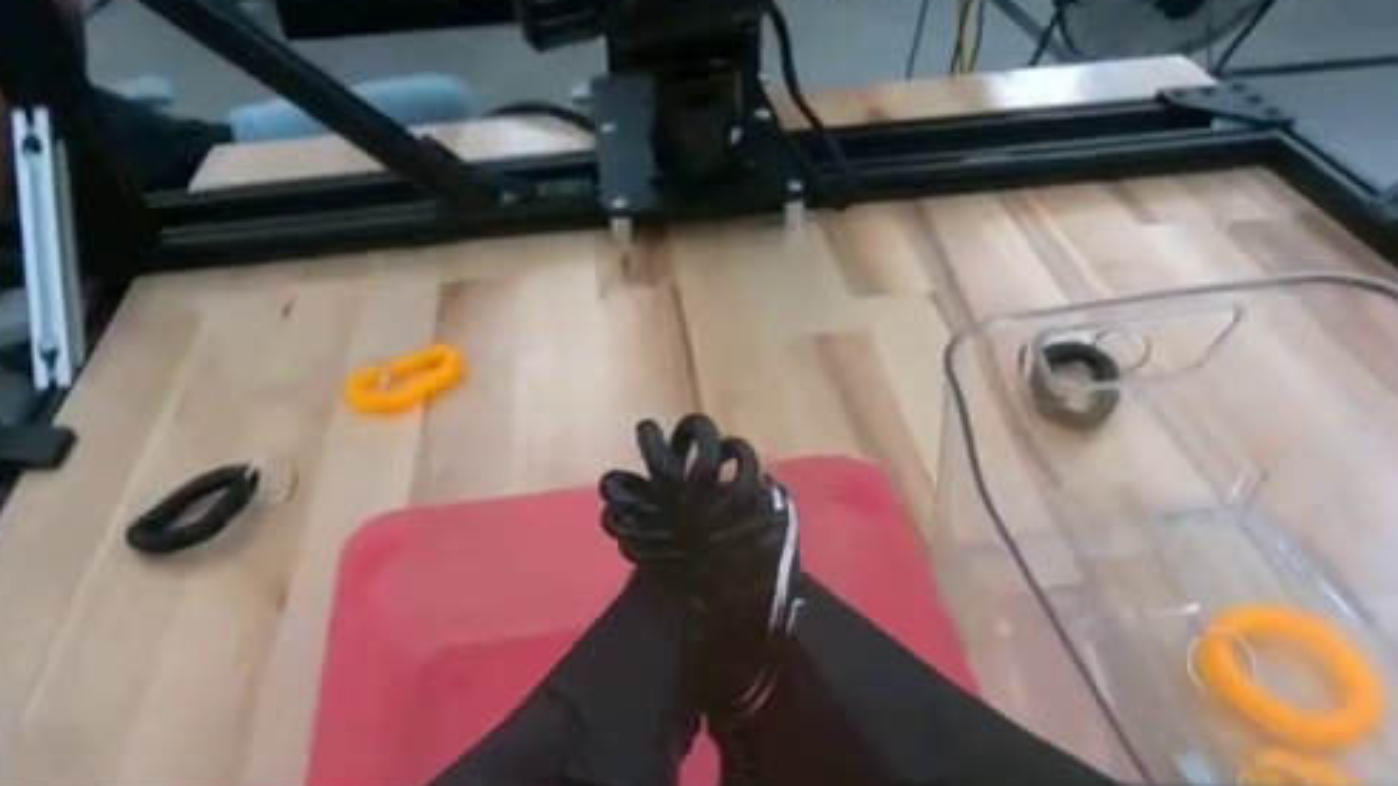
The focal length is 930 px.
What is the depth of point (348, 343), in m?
0.500
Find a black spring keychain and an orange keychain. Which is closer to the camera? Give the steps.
Black spring keychain: at (220, 491), depth ≈ 41.5 cm
Orange keychain: at (391, 388), depth ≈ 46.3 cm
Depths: 41.5 < 46.3
Closer: black spring keychain
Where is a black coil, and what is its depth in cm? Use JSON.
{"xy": [687, 514], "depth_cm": 10.3}
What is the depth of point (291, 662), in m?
0.352
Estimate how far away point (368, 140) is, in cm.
53.0
